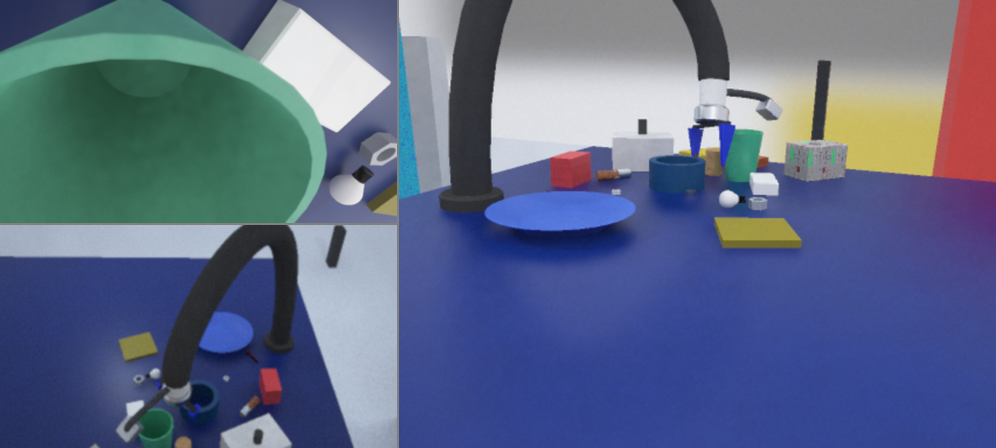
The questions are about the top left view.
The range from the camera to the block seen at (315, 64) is 11.8 cm.
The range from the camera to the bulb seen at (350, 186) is 20.7 cm.
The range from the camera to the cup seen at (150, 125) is 11.6 cm.
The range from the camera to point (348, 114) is 14.5 cm.
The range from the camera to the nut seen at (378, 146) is 19.2 cm.
